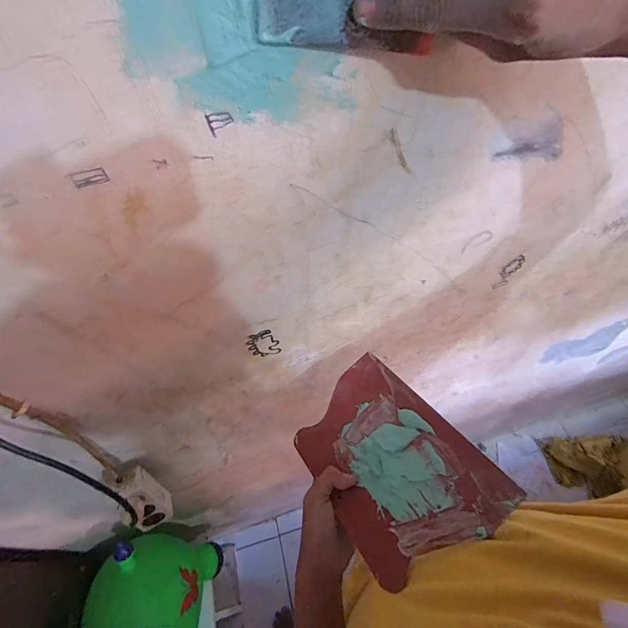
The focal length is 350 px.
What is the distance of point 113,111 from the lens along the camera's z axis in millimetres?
202

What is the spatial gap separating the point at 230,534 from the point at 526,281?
1.29 metres

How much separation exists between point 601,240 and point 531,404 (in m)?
1.20

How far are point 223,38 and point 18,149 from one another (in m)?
0.14

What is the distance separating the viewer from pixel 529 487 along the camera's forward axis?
138.9 centimetres

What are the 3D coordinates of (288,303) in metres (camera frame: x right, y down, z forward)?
(-0.027, -0.011, 0.369)

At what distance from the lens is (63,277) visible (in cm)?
27.4

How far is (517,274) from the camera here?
0.47 m

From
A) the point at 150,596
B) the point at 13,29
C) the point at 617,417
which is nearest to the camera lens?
the point at 13,29

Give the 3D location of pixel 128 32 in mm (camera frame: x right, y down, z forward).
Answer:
(-95, -144, 179)

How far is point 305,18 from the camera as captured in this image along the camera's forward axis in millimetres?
191

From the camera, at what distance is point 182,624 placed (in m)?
0.77

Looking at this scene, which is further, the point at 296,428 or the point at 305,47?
the point at 296,428

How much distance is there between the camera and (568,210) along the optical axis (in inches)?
15.80

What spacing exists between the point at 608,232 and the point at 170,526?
3.326 feet

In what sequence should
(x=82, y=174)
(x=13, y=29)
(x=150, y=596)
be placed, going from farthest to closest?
(x=150, y=596) > (x=82, y=174) > (x=13, y=29)

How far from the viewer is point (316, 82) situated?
217 millimetres

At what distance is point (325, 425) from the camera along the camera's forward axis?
0.41 m

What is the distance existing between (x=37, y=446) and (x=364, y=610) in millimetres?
473

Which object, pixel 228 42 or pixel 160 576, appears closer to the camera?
pixel 228 42

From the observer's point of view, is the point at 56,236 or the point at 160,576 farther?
the point at 160,576

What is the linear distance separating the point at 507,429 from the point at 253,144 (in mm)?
1582

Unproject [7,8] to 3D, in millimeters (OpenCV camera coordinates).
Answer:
(-140, -140, 160)
